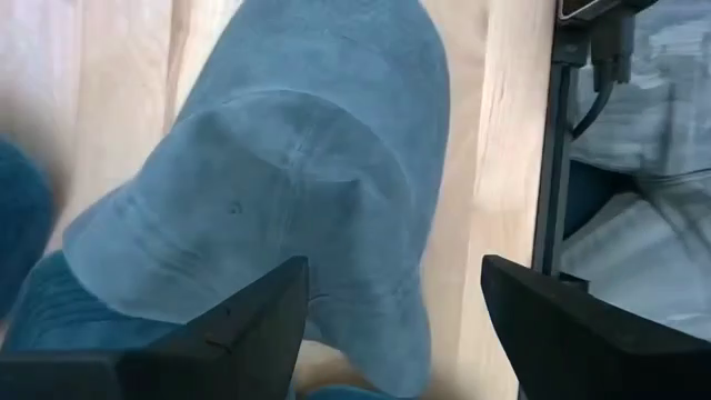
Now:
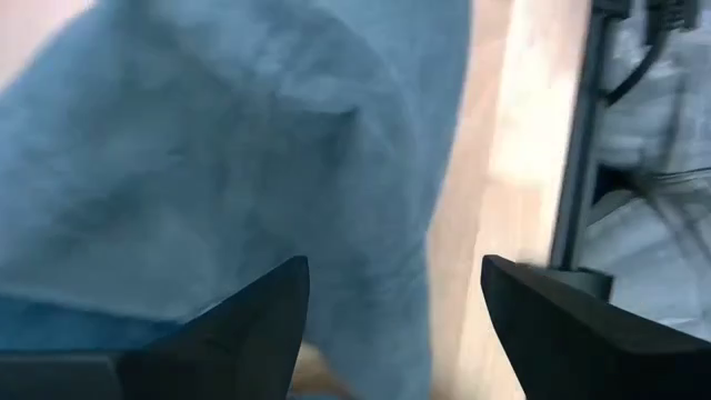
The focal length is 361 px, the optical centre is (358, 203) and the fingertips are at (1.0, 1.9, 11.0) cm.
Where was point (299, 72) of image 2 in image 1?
[318, 156]
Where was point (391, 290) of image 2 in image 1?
[390, 303]
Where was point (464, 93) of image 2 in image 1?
[448, 141]
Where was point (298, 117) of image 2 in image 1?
[315, 184]
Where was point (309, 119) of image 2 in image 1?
[326, 186]
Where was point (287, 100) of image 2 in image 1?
[307, 174]
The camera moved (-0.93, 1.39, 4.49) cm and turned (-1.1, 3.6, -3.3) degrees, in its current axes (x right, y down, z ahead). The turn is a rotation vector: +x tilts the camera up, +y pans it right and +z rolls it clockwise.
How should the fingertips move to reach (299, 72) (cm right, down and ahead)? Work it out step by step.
In image 1: (318, 156)
Lens distortion: small
Corrected for the turn = (318, 156) rotated by (1.1, -3.6, 3.3) degrees = (298, 146)
Parallax in y = 146 - 72 = 74 px
Pixels from centre = 146 - 203 = -57 px
Depth = (focal length * move down - pixels from centre * move ahead) / parallax = (361 * 1.39 - (-57) * 4.49) / 74 = (501.79 - (-255.93)) / 74 = 757.72 / 74 = 10.2 cm
Right of the camera = (x - centre x) * depth / focal length = (299 - 358) * 10.2 / 361 = -1.7 cm
Down from the camera = (y - centre y) * depth / focal length = (72 - 203) * 10.2 / 361 = -3.7 cm
Offset = (right, down, depth) - fingertips = (-1.7, -3.7, 10.2) - (1.0, 1.9, 11.0) = (-2.7, -5.6, -0.8) cm
Between the fingers? no
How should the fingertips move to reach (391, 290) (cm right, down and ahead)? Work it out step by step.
In image 1: (390, 303)
Lens distortion: small
Corrected for the turn = (390, 303) rotated by (1.1, -3.6, 3.3) degrees = (362, 296)
Parallax in x = 362 - 391 = -29 px
Pixels from centre = 362 - 358 = 4 px
Depth = (focal length * move right - pixels from centre * move ahead) / parallax = (361 * (-0.93) - 4 * 4.49) / (-29) = (-335.73 - 17.96) / (-29) = -353.69 / (-29) = 12.2 cm
Right of the camera = (x - centre x) * depth / focal length = (391 - 358) * 12.2 / 361 = 1.1 cm
Down from the camera = (y - centre y) * depth / focal length = (290 - 203) * 12.2 / 361 = 2.9 cm
Offset = (right, down, depth) - fingertips = (1.1, 2.9, 12.2) - (1.0, 1.9, 11.0) = (0.1, 1.0, 1.2) cm
Between the fingers? maybe
